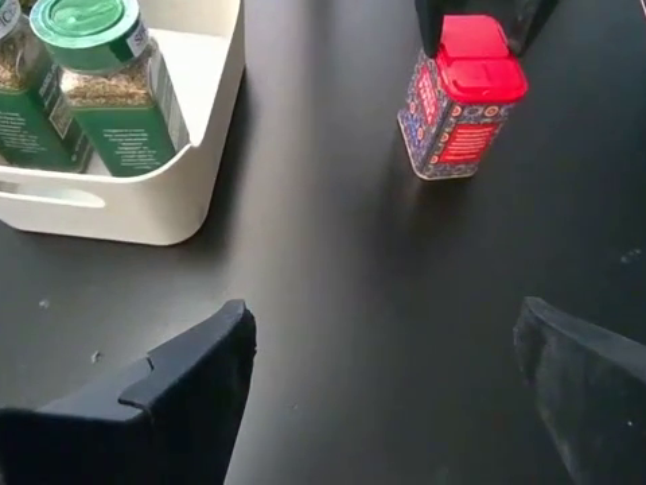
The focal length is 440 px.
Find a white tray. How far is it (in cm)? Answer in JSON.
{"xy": [147, 209], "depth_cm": 21.7}
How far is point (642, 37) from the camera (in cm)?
41.2
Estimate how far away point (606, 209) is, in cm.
31.7
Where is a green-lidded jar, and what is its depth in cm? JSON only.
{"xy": [93, 34], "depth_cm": 18.2}
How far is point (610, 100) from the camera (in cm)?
36.9
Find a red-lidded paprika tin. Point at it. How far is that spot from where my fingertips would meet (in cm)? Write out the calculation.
Where the fingertips would meet: at (384, 324), depth: about 11.0 cm
Red-lidded paprika tin: at (467, 86), depth: about 23.2 cm
Ahead = object depth - fingertip depth = 23.2 - 11.0 = 12.2 cm
Right of the fingertips: about 5.6 cm
Down from the fingertips: about -10.5 cm
Straight-line distance = sqrt(ahead^2 + right^2 + down^2) = sqrt(12.2^2 + 5.6^2 + (-10.5)^2) = 17.0 cm
